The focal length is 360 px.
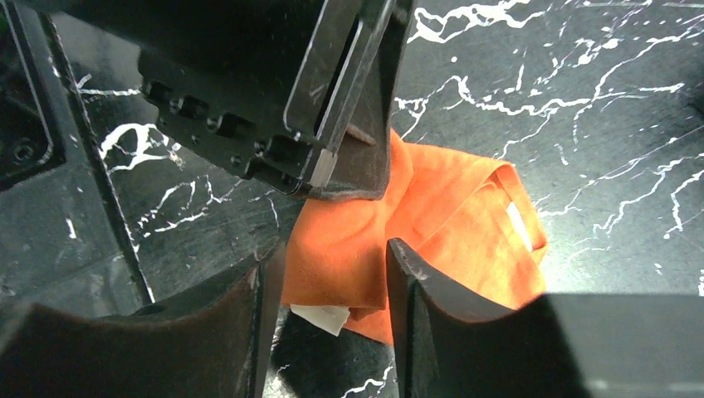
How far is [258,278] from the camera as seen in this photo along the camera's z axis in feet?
0.340

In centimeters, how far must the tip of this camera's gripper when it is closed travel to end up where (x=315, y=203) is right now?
2.0

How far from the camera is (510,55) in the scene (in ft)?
0.720

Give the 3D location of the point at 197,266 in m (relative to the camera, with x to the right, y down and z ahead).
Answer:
(-0.080, 0.033, 0.183)

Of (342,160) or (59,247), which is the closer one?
(342,160)

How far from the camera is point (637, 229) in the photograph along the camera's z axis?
7.65 inches

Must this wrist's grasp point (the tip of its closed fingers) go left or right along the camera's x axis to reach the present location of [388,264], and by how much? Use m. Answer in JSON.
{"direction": "right", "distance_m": 0.021}

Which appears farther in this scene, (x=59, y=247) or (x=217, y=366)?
(x=59, y=247)

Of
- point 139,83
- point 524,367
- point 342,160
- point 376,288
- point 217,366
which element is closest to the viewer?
point 524,367

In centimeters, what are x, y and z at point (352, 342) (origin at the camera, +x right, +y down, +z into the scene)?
(0.0, 6.8, 17.6)

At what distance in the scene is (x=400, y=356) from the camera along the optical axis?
0.109m

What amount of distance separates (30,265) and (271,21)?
19.3cm

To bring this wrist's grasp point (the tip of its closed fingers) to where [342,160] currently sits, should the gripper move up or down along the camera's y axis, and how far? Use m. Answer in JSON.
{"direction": "up", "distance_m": 0.033}

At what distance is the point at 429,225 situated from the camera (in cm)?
17.7

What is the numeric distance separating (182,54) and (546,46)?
221 millimetres

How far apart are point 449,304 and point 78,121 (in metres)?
0.226

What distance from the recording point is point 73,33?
21.5cm

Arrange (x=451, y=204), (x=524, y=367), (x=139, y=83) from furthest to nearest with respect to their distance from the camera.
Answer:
(x=139, y=83), (x=451, y=204), (x=524, y=367)

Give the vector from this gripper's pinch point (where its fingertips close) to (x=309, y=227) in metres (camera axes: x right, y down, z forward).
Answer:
(-0.010, -0.007, 0.002)

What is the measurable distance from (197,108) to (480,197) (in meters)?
0.140

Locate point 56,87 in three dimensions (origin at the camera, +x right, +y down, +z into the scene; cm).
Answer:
(-17.2, -6.7, 20.6)

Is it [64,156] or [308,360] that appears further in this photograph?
[64,156]

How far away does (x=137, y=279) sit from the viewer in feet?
0.597

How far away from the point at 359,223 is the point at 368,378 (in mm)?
77

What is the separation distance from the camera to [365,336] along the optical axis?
0.176 metres

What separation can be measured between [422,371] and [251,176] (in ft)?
0.209

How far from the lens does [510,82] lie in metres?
0.215
